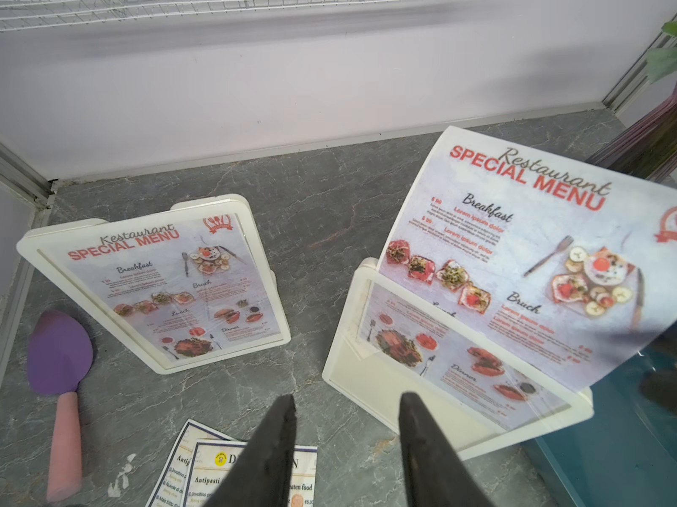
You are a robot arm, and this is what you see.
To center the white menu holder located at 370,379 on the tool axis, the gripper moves 3.0 centimeters to the right and 15.8 centimeters down.
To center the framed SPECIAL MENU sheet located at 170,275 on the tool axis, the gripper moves 15.5 centimeters to the left and 4.8 centimeters down.
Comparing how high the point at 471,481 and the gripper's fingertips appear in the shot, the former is lower.
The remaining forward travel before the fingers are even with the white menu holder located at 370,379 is 14.6 centimeters.
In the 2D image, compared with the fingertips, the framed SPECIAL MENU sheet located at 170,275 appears higher.
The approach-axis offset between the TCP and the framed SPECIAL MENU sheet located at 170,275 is 15.8 centimeters.
